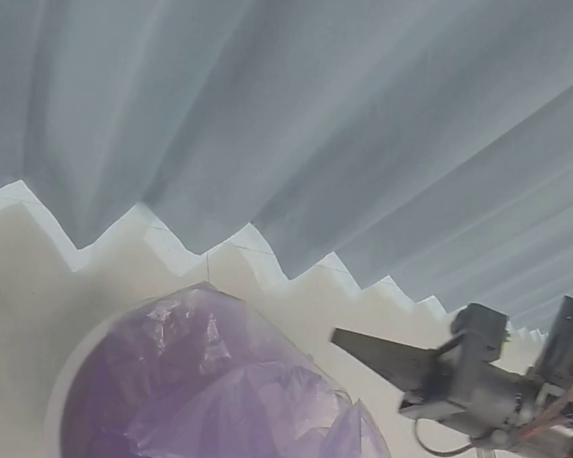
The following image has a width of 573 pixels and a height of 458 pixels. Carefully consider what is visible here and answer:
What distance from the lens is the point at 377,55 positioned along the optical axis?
33.4 centimetres

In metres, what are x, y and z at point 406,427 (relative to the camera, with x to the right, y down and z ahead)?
(0.270, 0.425, 0.672)

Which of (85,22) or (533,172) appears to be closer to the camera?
(85,22)

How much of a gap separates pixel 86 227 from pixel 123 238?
93 millimetres

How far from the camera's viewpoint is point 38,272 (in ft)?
1.409

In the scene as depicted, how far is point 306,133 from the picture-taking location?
41.0 cm

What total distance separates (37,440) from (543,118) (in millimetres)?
819

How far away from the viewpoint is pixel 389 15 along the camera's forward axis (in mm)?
304

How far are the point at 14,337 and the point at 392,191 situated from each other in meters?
0.561

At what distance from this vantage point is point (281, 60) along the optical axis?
0.369m

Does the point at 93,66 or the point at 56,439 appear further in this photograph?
the point at 93,66

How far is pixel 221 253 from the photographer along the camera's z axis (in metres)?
0.657

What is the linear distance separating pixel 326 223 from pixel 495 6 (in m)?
0.400

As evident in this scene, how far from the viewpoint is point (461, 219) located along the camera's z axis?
0.626 metres

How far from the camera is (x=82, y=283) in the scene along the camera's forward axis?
18.29 inches

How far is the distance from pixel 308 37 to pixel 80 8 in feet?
0.732

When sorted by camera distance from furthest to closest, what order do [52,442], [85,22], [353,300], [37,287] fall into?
[353,300]
[37,287]
[85,22]
[52,442]

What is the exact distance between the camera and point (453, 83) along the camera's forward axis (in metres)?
0.409

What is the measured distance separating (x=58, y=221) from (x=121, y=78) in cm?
26.9

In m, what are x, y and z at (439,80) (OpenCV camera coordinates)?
(0.187, -0.189, 0.414)

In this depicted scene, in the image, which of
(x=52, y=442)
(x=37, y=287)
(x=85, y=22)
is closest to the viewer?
(x=52, y=442)

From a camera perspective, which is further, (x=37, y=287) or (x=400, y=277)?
(x=400, y=277)

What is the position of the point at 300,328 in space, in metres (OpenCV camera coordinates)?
(0.027, 0.189, 0.654)
